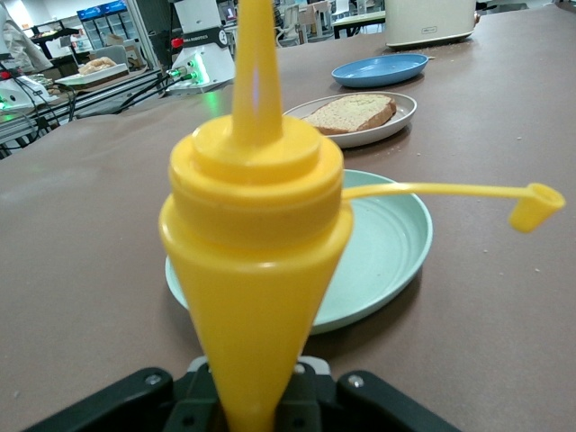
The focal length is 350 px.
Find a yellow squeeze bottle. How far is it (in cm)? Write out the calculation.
Pixel: (256, 218)
Edge pixels: (172, 184), (341, 251)
Apparent size = √((341 - 172)² + (251 - 184)²) = 182 px
Actual size ≈ 3.6 cm
Depth = focal length × actual size / apparent size = 350 × 3.6 / 182 = 6.9 cm
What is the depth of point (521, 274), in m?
0.222
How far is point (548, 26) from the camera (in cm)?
90.2
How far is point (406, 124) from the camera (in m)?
0.448
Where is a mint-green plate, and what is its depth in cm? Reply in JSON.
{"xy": [391, 240], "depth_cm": 26.1}
